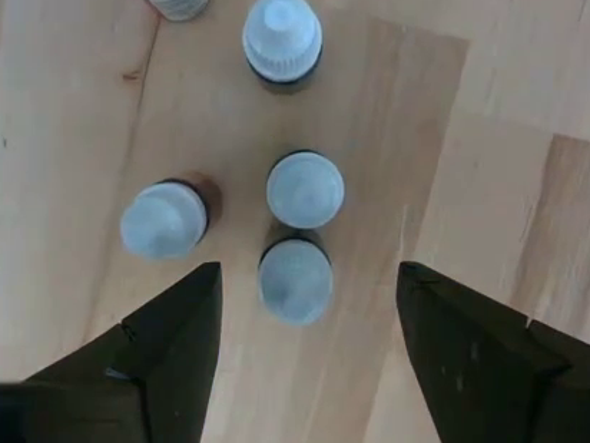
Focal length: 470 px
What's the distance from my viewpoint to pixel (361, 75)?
13.4 centimeters
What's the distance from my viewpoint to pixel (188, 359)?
7.5 centimeters
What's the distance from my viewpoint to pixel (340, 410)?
15.1 centimeters
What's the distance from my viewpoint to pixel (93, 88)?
13.3 centimeters
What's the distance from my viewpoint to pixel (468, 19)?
13.2 centimeters
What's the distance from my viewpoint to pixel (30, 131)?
13.5 centimeters
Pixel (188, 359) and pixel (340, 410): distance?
9.1 centimeters
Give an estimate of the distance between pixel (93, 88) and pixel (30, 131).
2.4 centimeters
